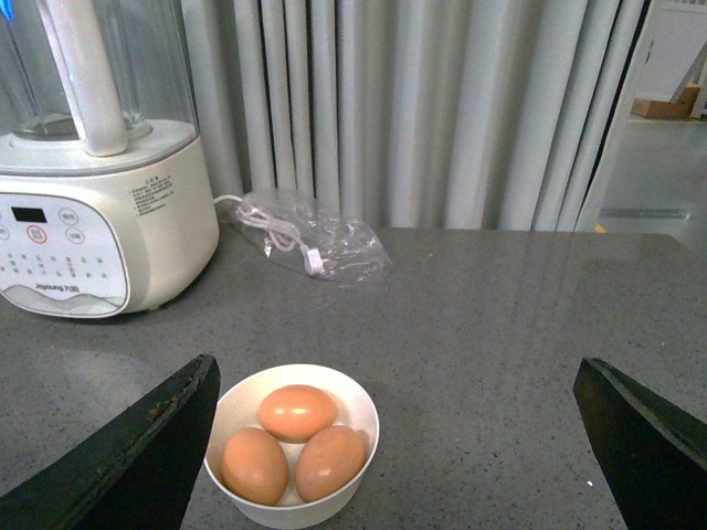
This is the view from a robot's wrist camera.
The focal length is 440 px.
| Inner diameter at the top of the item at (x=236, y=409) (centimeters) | 10.8 |
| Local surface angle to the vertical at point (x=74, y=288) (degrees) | 1 |
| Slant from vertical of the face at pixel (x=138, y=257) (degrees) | 1 |
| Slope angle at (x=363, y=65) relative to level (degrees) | 88 |
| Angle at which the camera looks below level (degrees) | 30 |
